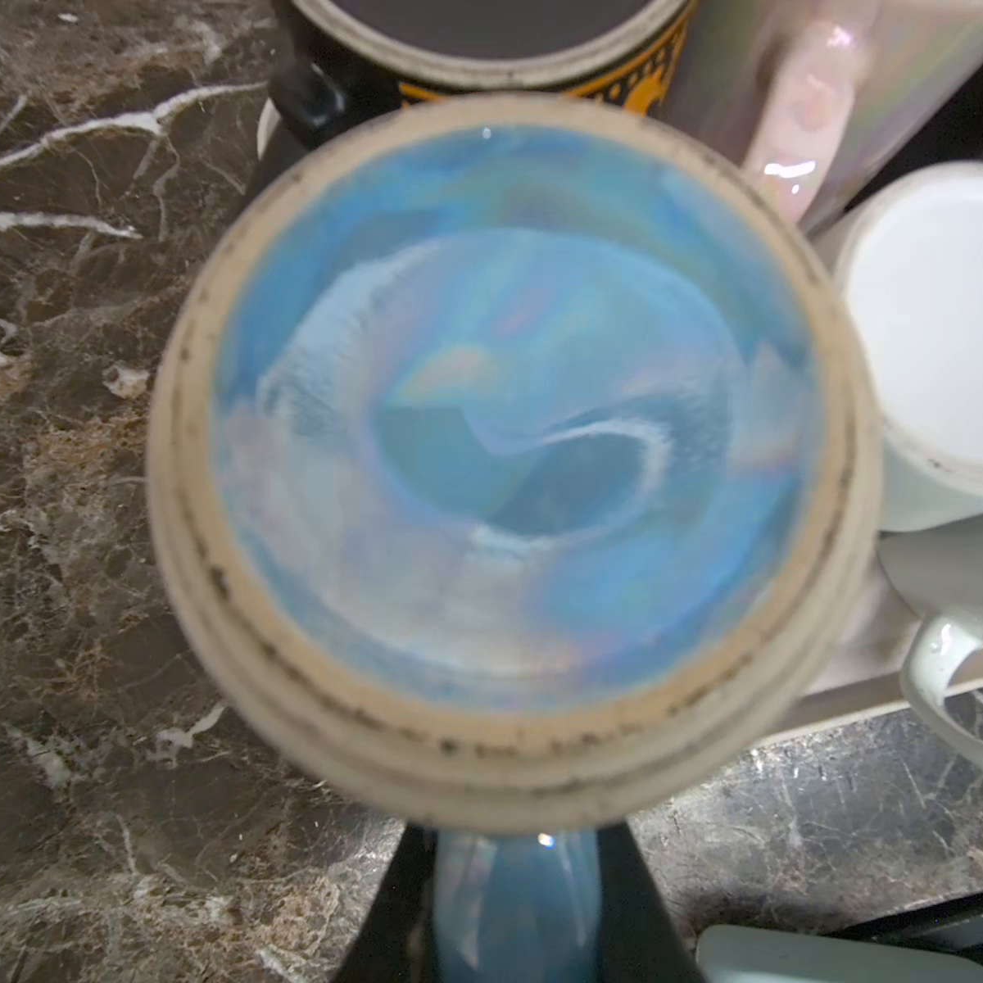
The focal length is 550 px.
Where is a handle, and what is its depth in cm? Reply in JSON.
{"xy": [808, 104], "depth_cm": 12.2}
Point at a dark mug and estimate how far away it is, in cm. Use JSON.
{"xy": [388, 56], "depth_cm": 10.4}
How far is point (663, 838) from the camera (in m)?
0.20
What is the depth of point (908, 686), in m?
0.18
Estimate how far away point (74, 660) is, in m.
0.20
